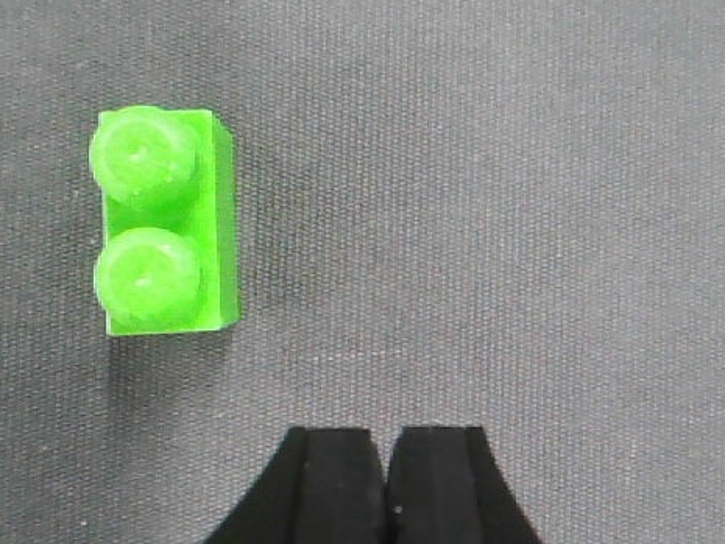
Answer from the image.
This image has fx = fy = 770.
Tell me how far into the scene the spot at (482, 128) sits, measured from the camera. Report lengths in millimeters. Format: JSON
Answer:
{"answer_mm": 253}
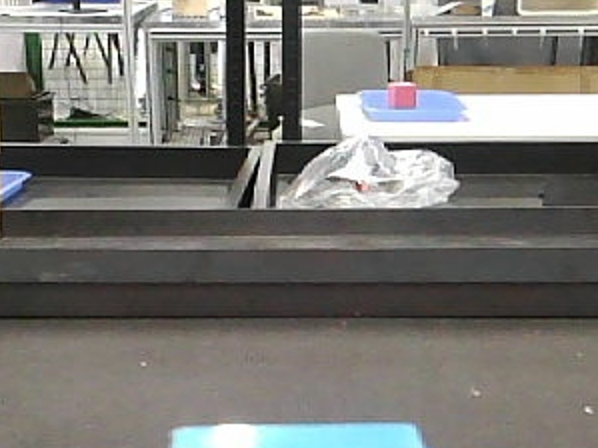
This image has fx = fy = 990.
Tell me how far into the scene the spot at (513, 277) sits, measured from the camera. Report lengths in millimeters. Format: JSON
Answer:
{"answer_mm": 988}
